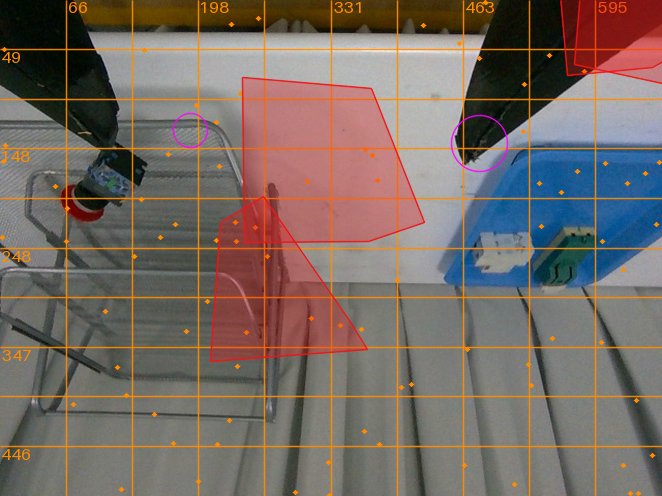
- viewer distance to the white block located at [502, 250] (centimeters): 60.2
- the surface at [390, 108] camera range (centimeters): 41.7
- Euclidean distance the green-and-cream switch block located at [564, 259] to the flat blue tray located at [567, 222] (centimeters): 6.9
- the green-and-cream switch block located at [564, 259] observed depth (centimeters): 62.5
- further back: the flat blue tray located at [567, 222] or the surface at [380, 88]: flat blue tray located at [567, 222]
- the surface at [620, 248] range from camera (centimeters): 61.9
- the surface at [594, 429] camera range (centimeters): 61.2
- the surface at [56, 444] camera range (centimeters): 59.9
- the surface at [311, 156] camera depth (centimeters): 47.9
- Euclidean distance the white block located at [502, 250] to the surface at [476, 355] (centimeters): 18.9
